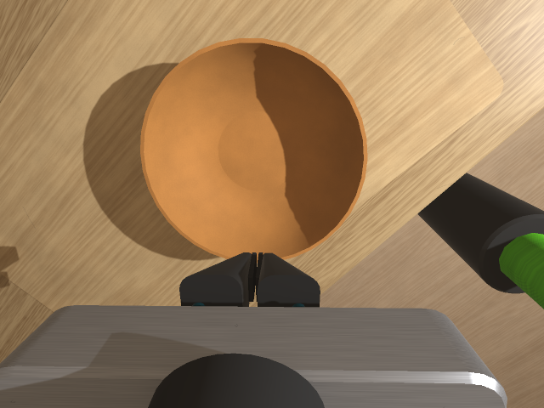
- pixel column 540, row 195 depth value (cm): 109
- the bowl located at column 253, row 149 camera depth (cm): 30
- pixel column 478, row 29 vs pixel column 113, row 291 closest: pixel column 478, row 29
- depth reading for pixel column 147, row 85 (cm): 29
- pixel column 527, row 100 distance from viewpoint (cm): 28
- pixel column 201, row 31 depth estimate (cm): 27
